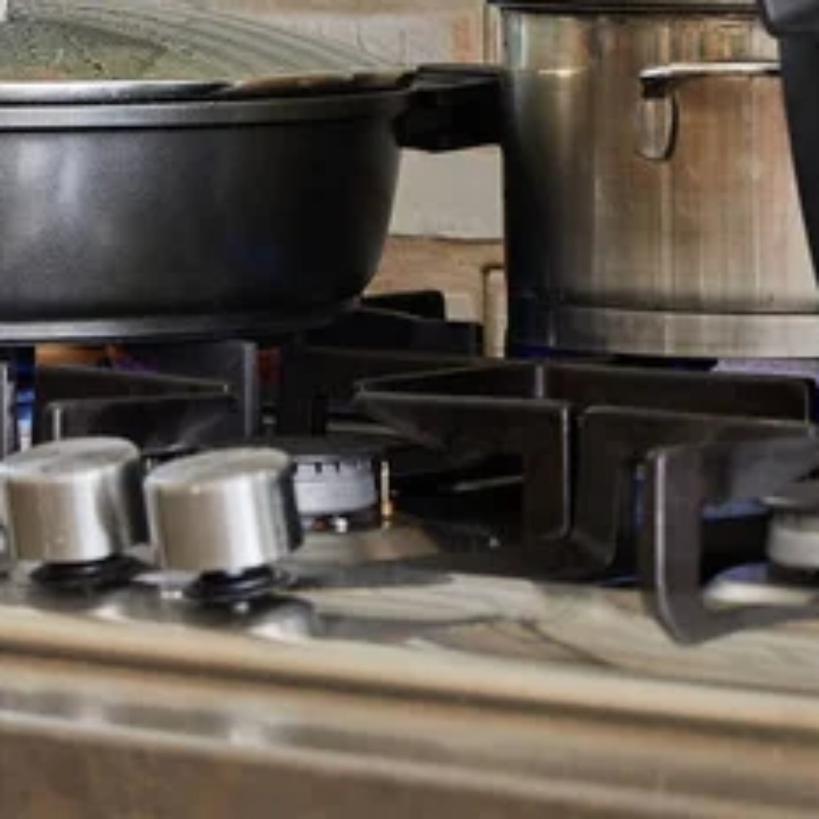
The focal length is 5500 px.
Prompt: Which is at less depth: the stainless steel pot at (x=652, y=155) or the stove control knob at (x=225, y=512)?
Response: stove control knob

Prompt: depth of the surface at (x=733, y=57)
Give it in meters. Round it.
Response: 1.90

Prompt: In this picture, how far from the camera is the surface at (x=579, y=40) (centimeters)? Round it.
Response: 193

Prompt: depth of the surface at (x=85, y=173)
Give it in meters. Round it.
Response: 1.84

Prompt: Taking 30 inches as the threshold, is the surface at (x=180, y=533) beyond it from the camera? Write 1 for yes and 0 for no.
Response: 1

